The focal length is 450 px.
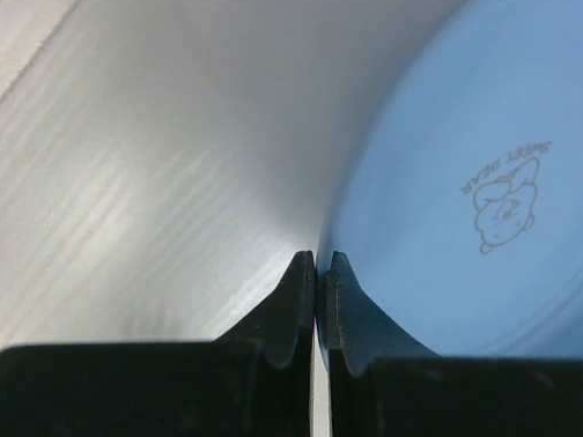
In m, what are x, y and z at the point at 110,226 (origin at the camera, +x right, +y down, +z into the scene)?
(-0.073, 0.003, 0.186)

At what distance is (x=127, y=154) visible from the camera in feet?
0.575

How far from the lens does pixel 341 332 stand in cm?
8.4

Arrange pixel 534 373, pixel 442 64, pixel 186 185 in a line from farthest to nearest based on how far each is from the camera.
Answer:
pixel 186 185 > pixel 442 64 > pixel 534 373

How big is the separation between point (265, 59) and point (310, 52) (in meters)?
0.018

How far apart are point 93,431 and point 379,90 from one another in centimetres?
17.2

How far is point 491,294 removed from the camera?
203 millimetres

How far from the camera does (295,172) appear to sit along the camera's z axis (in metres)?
0.191

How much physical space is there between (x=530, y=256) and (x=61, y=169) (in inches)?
7.92

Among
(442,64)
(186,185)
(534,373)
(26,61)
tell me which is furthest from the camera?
(186,185)

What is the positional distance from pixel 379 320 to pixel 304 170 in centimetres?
11.0

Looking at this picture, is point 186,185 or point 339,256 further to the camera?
point 186,185

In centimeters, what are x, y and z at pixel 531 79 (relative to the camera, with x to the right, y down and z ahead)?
(8.5, -4.9, 15.2)

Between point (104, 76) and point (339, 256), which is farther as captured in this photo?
point (104, 76)

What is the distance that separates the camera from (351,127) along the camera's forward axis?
0.186 m

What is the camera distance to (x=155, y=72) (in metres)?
0.164

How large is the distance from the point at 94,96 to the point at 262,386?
0.152 meters

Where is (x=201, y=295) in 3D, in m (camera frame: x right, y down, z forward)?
(-0.040, 0.035, 0.208)

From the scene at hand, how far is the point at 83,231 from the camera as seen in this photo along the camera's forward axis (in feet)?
0.607

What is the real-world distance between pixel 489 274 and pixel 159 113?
6.07 inches

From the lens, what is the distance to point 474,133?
156mm

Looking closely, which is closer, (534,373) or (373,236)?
(534,373)

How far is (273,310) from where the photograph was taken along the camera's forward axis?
0.097 m
